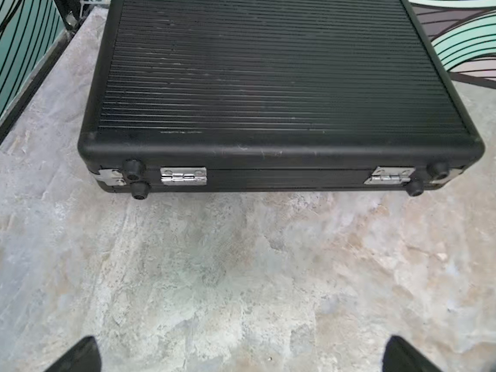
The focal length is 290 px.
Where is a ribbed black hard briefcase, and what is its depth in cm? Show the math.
Pixel: (272, 73)
Edges: (93, 80), (464, 106)
Apparent size = √((464 - 93)² + (106 - 80)²) = 372 px
True size ≈ 29.1 cm
Distance = focal length × true size / apparent size = 290 × 29.1 / 372 = 22.7 cm
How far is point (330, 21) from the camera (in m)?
0.273
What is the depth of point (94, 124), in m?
0.195
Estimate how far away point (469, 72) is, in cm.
38.0
